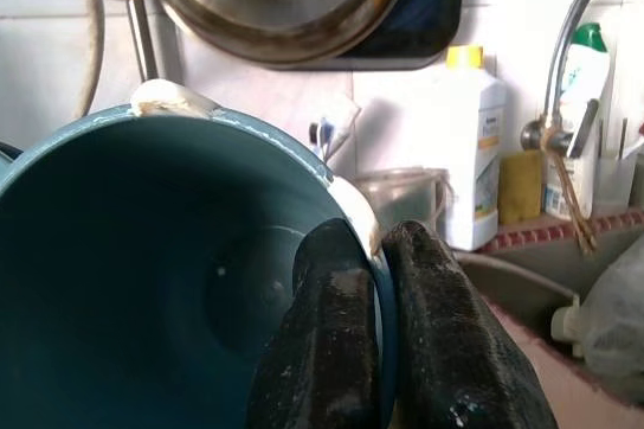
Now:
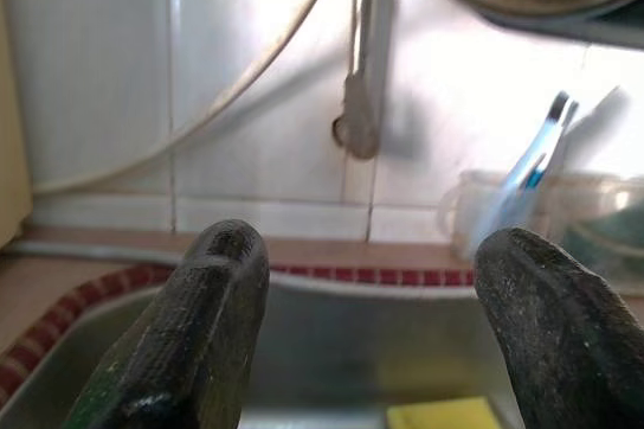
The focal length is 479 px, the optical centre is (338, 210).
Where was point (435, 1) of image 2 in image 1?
[215, 57]
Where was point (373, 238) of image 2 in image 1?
hidden
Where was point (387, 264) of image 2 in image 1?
hidden
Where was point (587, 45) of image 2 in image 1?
[350, 73]
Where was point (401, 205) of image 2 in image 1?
hidden
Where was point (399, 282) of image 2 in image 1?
hidden
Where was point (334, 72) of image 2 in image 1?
hidden
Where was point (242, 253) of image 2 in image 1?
on the gripper
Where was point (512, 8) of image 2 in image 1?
[271, 59]
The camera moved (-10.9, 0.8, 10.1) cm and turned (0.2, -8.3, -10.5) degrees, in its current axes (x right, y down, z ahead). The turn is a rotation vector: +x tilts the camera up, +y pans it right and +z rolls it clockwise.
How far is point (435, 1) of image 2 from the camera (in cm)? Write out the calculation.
Same point in image 1: (215, 57)
Lens distortion: small
Without the rotation = (215, 57) rotated by (-0.2, 8.3, 10.5) degrees = (315, 49)
Shift in x = 315 - 435 = -120 px
Pixels from centre = 315 - 338 = -23 px
Depth = (focal length × move right - pixels from centre × move ahead) / shift = (479 × (-10.9) - (-23) × 10.1) / (-120) = (-5221.1 - (-232.3)) / (-120) = -4988.8 / (-120) = 41.6 cm
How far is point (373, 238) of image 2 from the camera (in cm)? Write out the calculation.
Same point in image 1: hidden, so can't triangulate
Depth ≈ 47.9 cm
